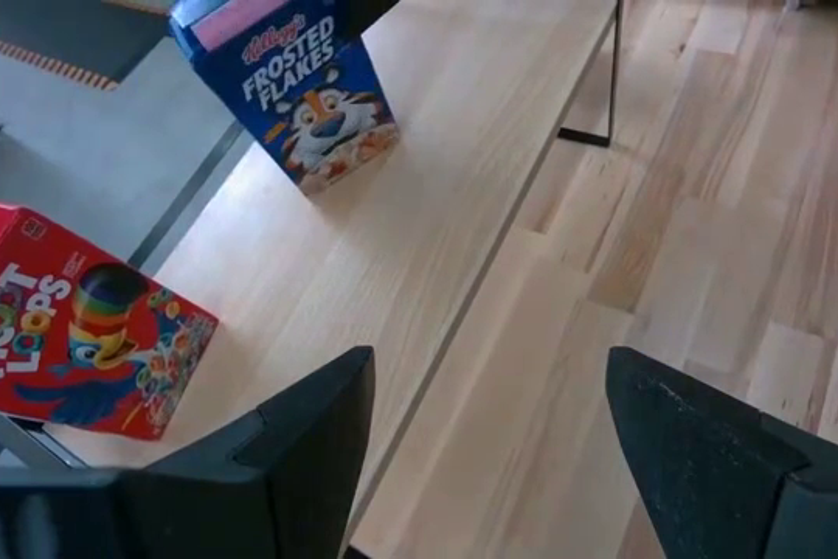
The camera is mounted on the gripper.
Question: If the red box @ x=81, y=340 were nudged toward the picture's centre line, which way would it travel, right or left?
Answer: right

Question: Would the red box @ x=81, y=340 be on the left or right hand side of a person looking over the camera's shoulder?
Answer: left

